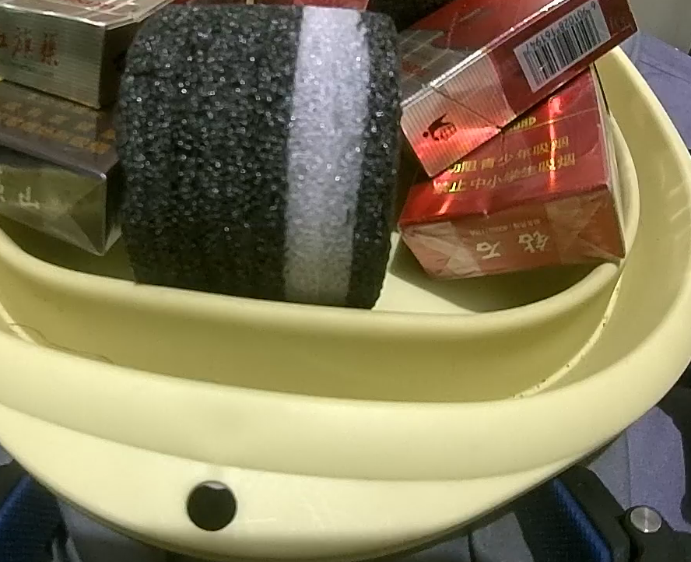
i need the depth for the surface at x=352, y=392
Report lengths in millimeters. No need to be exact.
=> 99 millimeters
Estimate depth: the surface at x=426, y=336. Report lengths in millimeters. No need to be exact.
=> 91 millimeters
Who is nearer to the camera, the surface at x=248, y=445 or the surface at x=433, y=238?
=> the surface at x=248, y=445
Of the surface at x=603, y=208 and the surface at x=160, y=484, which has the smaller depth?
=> the surface at x=160, y=484
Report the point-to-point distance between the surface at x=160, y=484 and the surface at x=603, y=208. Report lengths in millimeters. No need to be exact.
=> 104 millimeters
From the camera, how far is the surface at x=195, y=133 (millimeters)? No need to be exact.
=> 76 millimeters
